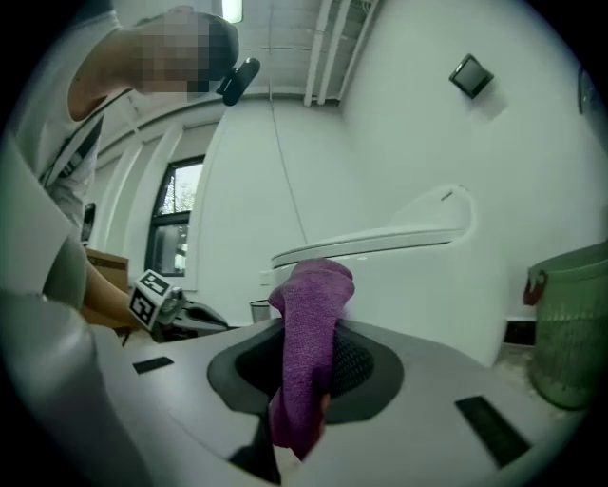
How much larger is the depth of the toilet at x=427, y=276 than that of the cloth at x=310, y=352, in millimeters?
70 millimetres
